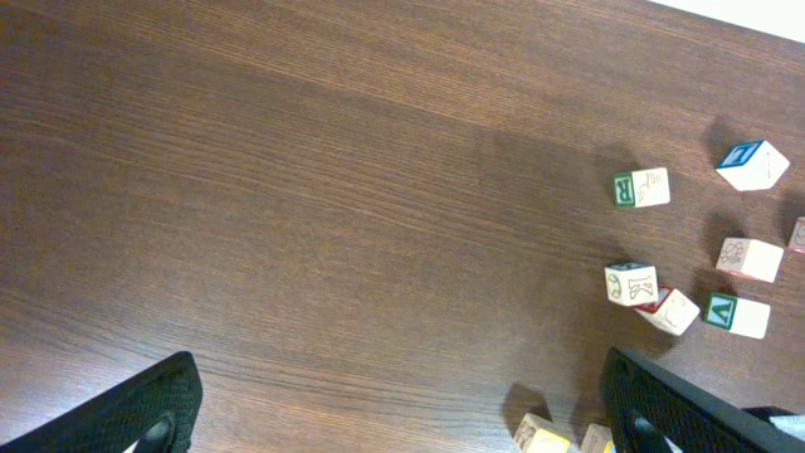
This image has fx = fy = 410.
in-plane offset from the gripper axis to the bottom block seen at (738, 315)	Right 290 millimeters; down 150 millimeters
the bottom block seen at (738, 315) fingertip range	389 millimeters
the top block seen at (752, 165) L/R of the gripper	Right
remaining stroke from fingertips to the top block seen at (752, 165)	264 millimeters
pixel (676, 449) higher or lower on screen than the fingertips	Lower
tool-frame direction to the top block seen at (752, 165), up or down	Down
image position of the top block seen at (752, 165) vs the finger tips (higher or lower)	Higher
